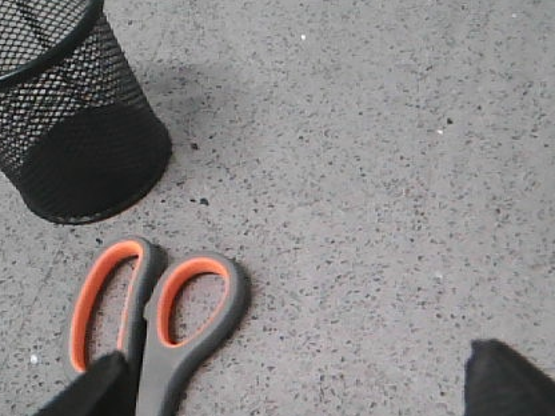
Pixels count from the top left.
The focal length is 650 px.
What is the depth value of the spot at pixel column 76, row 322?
Around 28.8 centimeters
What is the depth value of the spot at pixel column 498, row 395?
Around 9.6 centimeters
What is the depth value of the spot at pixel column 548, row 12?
Around 35.8 centimeters
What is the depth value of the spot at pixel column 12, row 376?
Around 28.8 centimeters
